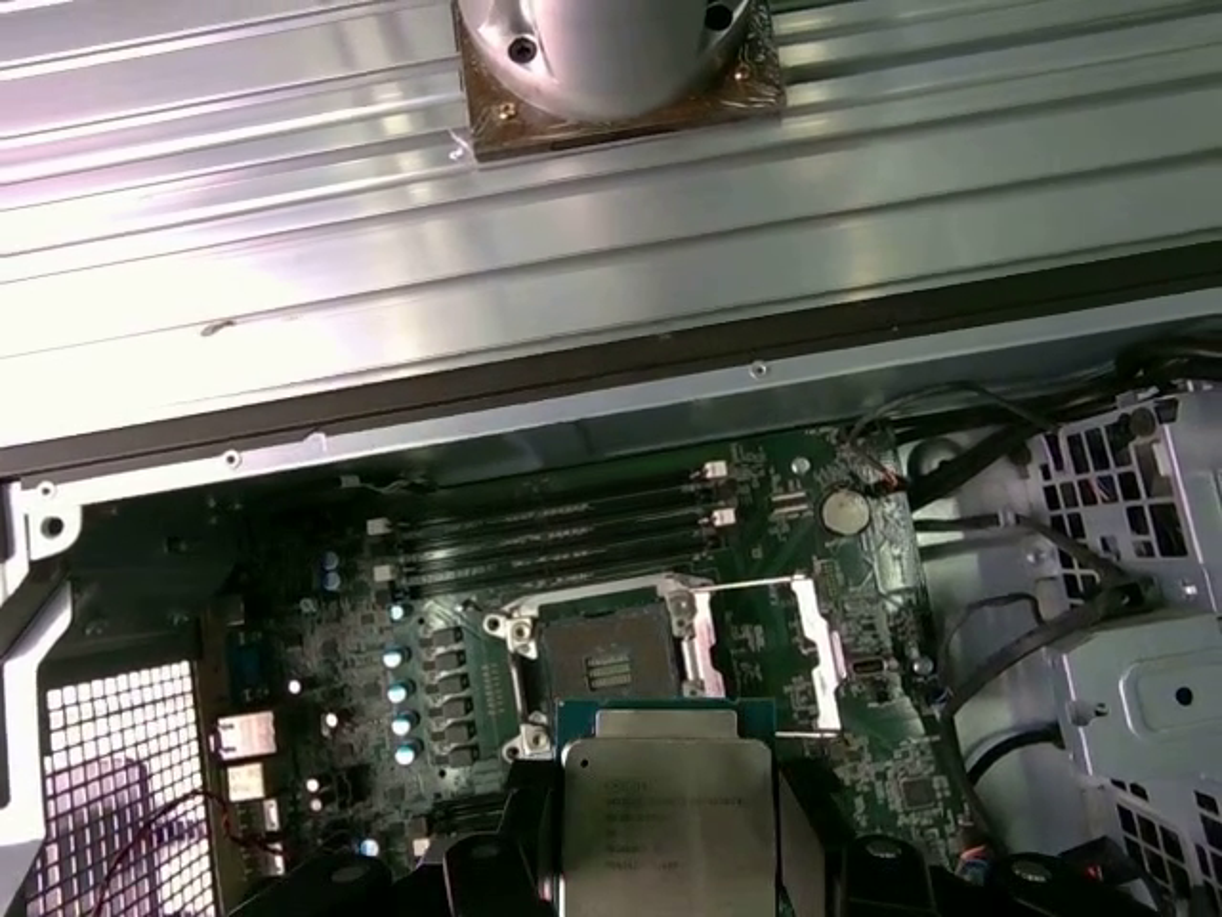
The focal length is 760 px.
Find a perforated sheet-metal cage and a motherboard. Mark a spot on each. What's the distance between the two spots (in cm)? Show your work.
Perforated sheet-metal cage: at (125, 749), depth ≈ 25.6 cm
Motherboard: at (745, 568), depth ≈ 33.4 cm
Difference across the image ≈ 23.2 cm
Depth difference = 33.4 − 25.6 = 7.8 cm
Straight-line distance = √(difference across the image² + depth difference²) = √(23.2² + 7.8²) = 24.5 cm
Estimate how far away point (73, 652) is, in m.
0.233
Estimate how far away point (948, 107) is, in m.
0.378
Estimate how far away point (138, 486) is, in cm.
19.4
